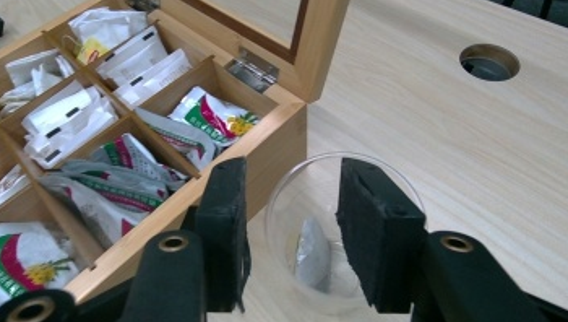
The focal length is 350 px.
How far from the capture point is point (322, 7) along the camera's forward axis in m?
0.188

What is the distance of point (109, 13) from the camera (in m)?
0.282

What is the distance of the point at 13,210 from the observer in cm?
19.5

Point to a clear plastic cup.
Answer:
(314, 256)

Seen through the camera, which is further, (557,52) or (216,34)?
(557,52)

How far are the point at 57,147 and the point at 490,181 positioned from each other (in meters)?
0.306

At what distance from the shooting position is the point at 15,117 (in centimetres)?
23.1

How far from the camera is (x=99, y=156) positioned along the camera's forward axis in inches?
8.11

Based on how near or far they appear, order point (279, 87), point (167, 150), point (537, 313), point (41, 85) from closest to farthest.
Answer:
point (537, 313) → point (167, 150) → point (279, 87) → point (41, 85)

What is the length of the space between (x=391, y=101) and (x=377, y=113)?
1.9 cm

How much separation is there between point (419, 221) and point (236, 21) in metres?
0.211

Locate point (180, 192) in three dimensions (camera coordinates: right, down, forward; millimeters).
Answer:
(-56, 17, 189)

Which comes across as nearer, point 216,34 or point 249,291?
point 249,291

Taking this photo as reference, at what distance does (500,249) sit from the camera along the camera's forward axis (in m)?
0.240

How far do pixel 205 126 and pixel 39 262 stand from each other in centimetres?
12.4

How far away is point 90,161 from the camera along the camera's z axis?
0.657 feet

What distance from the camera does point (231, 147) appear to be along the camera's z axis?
202 millimetres

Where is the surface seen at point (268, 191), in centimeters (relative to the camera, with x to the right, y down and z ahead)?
(-1.1, 2.2, 25.3)
